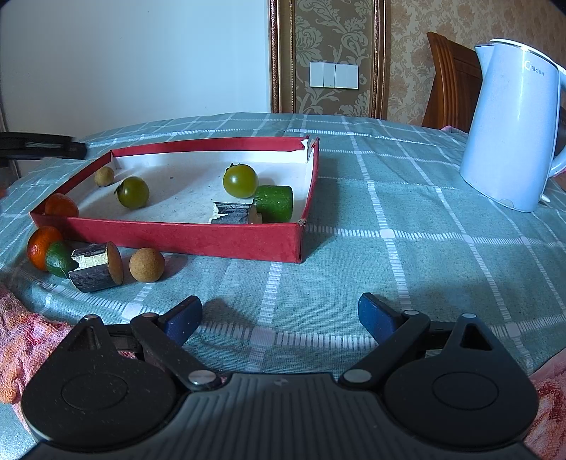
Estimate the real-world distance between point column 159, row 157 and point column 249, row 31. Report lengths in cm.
69.0
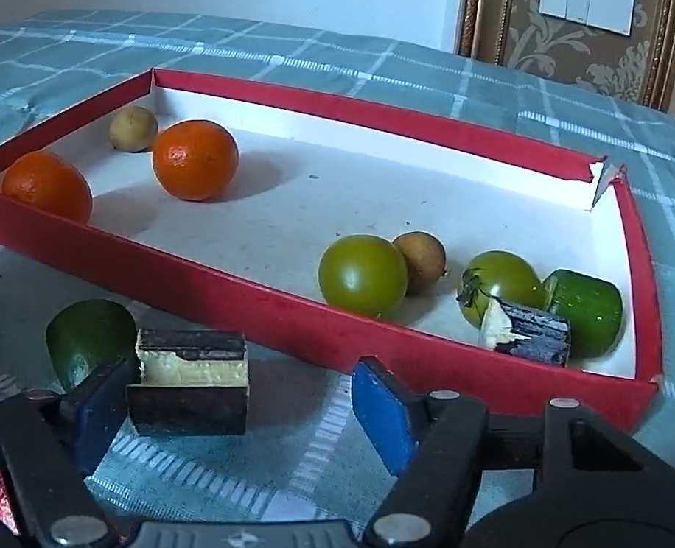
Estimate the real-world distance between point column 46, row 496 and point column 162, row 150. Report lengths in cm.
22.9
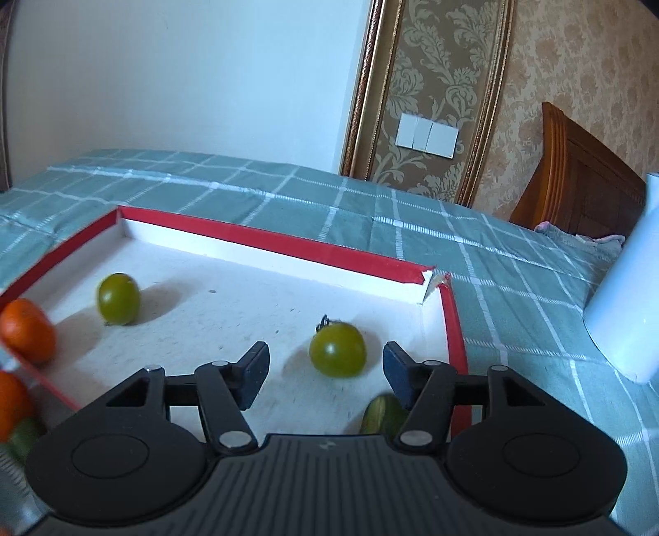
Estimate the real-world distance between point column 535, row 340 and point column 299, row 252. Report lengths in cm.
24.2
